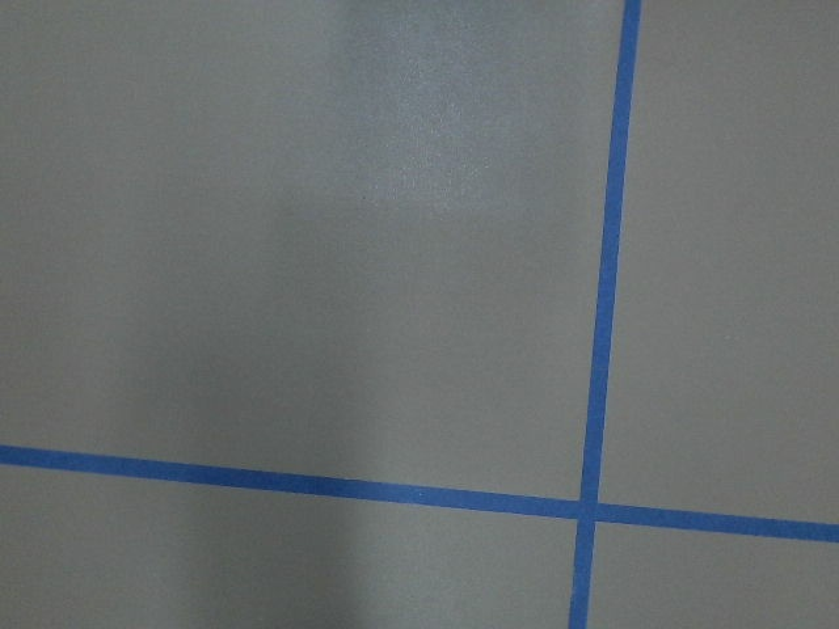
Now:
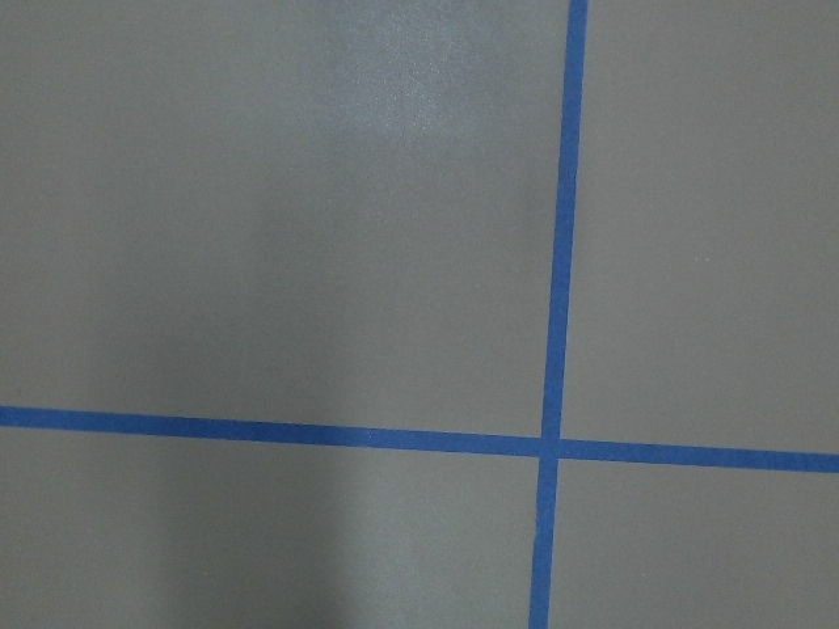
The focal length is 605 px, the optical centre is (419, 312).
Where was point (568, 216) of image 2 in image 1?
[608, 293]
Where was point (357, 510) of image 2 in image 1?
[404, 564]
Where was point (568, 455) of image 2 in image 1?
[605, 518]
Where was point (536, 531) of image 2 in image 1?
[573, 590]
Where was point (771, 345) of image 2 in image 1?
[798, 419]
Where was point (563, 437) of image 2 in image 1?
[600, 501]
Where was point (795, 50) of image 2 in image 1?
[822, 144]
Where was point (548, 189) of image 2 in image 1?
[590, 267]
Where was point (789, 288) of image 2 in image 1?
[815, 366]
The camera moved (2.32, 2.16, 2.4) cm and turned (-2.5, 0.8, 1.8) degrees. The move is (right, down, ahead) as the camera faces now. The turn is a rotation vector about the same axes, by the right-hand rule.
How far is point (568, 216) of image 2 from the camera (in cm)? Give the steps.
Same point in image 1: (608, 293)
Lens distortion: small
Without the rotation = (608, 293) rotated by (2.5, -0.8, -1.8) degrees = (598, 261)
Parallax in y = 261 − 216 = 45 px
Pixels from centre = 261 − 312 = -51 px
Depth = (focal length × move down − pixels from centre × move ahead) ÷ parallax = (605 × 2.16 − (-51) × 2.4) ÷ 45 = (1306.8 − (-122.4)) ÷ 45 = 1429.2 ÷ 45 = 31.8 cm
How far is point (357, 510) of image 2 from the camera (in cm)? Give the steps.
Same point in image 1: (404, 564)
Lens distortion: small
Without the rotation = (404, 564) rotated by (2.5, -0.8, -1.8) degrees = (403, 534)
Parallax in x = 403 − 357 = 46 px
Pixels from centre = 403 − 419 = -16 px
Depth = (focal length × move right − pixels from centre × move ahead) ÷ parallax = (605 × 2.32 − (-16) × 2.4) ÷ 46 = (1403.6 − (-38.4)) ÷ 46 = 1442 ÷ 46 = 31.3 cm
